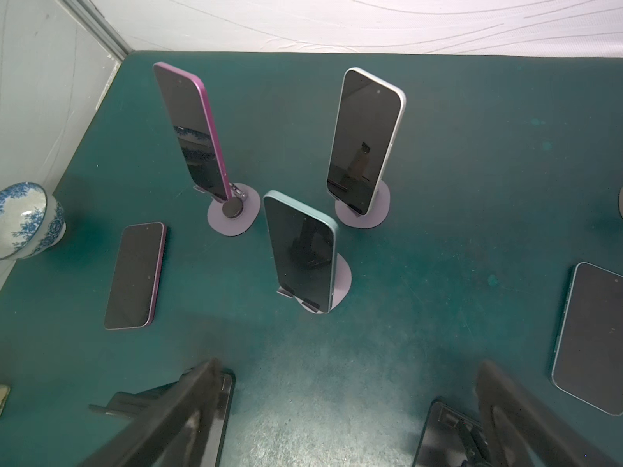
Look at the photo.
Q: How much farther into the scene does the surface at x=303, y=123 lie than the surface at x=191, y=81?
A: The surface at x=303, y=123 sits 8.1 in further back.
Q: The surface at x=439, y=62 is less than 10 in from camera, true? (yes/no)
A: No.
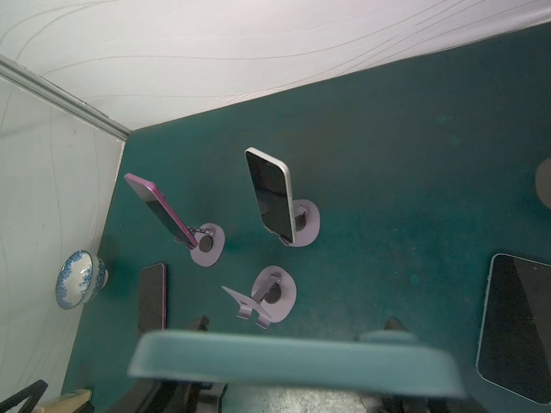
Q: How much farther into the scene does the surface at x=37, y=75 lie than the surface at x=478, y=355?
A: The surface at x=37, y=75 sits 10.9 in further back.
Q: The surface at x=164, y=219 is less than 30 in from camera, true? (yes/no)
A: Yes.
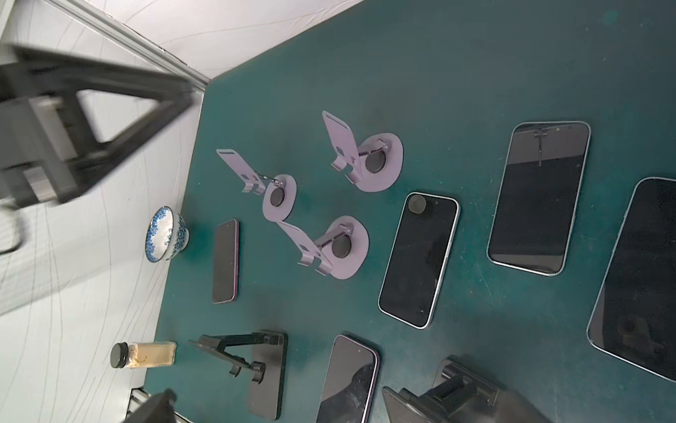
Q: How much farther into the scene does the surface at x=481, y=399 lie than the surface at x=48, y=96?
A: The surface at x=481, y=399 sits 6.7 in further back.
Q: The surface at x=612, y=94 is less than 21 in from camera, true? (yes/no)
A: Yes.
